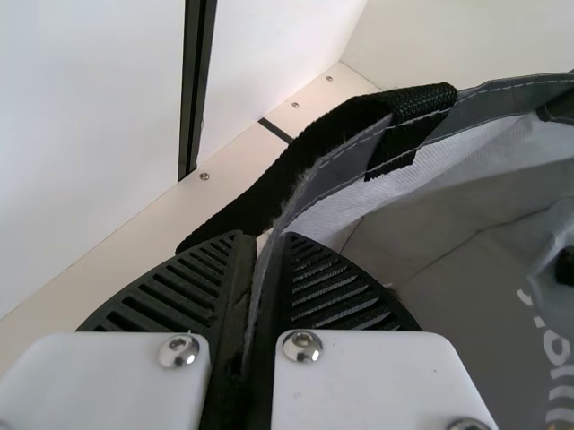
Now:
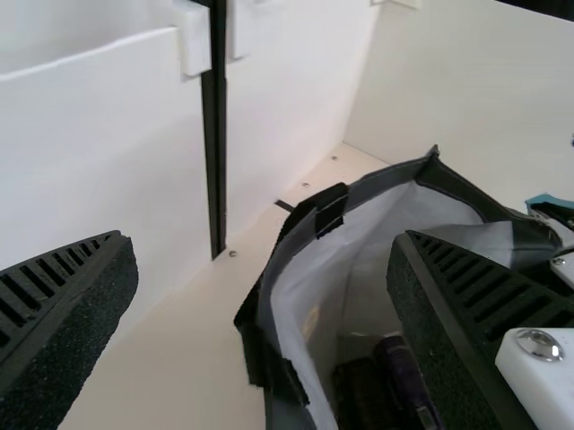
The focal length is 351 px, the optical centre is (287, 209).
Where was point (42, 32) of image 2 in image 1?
out of view
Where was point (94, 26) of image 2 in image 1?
out of view
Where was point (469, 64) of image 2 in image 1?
out of view
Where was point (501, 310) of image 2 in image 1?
on the gripper
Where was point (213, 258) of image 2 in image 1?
[180, 179]
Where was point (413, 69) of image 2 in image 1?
out of view
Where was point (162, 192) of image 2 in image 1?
[119, 74]
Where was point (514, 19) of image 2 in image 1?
out of view
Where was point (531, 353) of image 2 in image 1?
on the gripper
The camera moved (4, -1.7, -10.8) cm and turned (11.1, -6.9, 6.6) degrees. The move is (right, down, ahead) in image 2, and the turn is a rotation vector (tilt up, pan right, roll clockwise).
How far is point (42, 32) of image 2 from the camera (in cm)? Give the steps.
Same point in image 1: out of view, so can't triangulate
Estimated depth ≈ 32.4 cm
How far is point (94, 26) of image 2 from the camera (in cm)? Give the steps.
Same point in image 1: out of view, so can't triangulate
Estimated depth ≈ 35.3 cm
